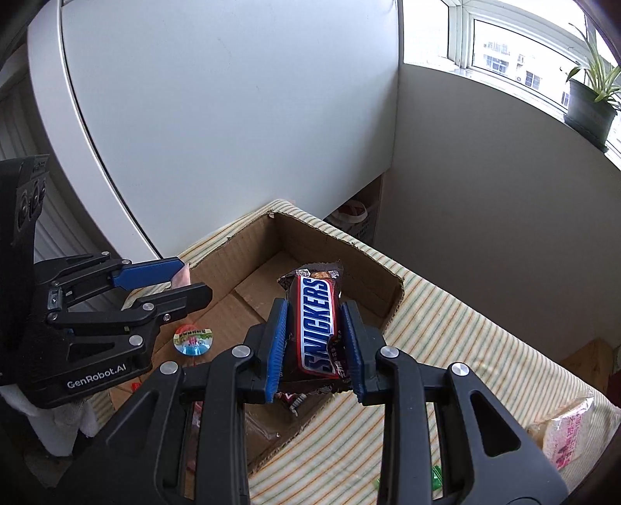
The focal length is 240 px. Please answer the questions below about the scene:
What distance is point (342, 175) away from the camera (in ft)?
1.65

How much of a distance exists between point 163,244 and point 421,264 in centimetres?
77.9

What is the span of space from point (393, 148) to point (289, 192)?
38.3cm

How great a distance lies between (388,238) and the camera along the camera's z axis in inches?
33.02

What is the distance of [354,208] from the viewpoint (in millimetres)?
722

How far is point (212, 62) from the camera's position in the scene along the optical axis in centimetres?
19.4

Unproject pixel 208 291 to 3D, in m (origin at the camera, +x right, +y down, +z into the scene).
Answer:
(-0.068, 0.030, 0.144)

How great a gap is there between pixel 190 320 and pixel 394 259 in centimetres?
78.5

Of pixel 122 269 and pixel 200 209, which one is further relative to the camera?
pixel 200 209

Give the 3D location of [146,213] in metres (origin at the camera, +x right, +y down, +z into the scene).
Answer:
(-0.196, -0.038, 0.232)

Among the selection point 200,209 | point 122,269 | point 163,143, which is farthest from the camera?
point 200,209

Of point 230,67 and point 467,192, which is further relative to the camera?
point 467,192

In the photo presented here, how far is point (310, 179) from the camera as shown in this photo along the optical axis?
0.43 m

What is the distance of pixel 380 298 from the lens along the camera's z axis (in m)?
0.22

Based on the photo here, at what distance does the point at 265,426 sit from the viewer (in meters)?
0.16

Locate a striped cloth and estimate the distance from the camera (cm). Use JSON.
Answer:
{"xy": [465, 333], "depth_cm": 20.0}

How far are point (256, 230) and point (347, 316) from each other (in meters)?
0.18

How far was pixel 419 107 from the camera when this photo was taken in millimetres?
479
